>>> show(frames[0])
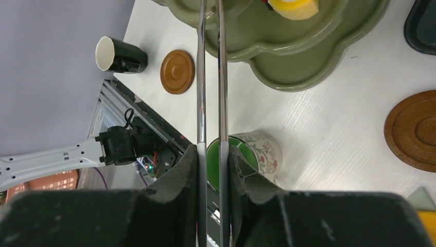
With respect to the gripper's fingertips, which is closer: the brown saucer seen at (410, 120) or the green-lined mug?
the green-lined mug

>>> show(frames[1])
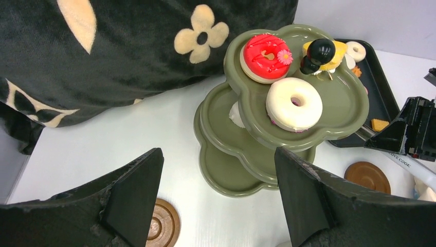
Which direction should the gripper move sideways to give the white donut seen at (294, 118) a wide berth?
left

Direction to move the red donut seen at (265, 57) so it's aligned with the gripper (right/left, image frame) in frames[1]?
left

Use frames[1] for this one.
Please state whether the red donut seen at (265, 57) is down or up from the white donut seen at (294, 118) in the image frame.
up

